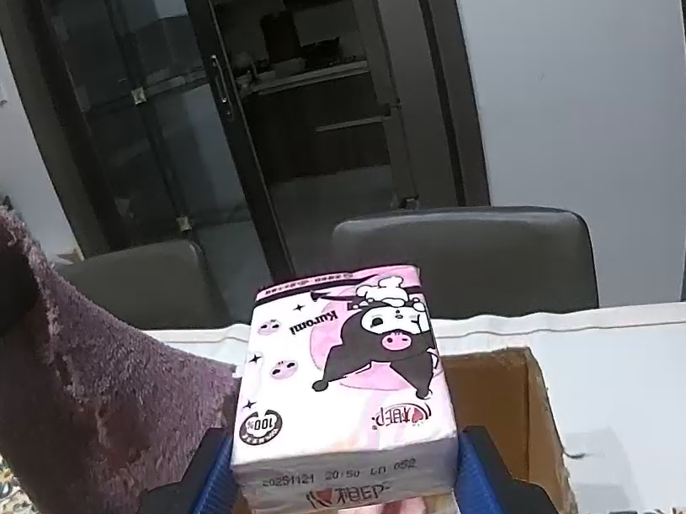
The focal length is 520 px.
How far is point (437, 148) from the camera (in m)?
1.46
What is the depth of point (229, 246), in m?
1.86
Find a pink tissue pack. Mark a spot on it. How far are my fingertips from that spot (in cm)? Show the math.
Where the fingertips would meet: at (348, 445), depth ≈ 12.9 cm
Pink tissue pack: at (343, 415), depth ≈ 11.1 cm
Ahead = object depth − fingertip depth = 11.1 − 12.9 = -1.8 cm
Right of the fingertips ≈ -0.1 cm
Down from the fingertips ≈ -1.2 cm
Total distance = √(ahead² + right² + down²) = √((-1.8)² + (-0.1)² + (-1.2)²) = 2.2 cm
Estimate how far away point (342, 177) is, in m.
3.42
